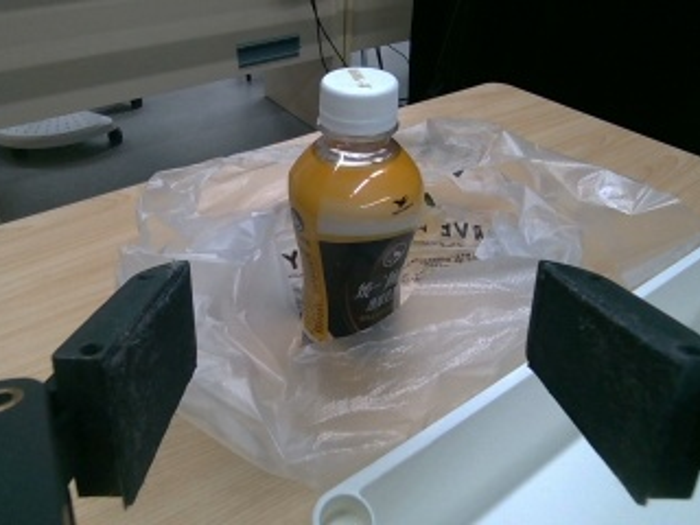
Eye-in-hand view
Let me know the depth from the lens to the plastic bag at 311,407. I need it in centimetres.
Around 16.8 cm.
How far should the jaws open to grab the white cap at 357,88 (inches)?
Around 1.1 in, I'd say.
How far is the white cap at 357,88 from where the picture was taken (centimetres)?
I'd estimate 17.3 cm.
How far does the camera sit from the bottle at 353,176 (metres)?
Looks like 0.185 m.
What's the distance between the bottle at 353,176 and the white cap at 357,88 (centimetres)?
Around 3.2 cm.
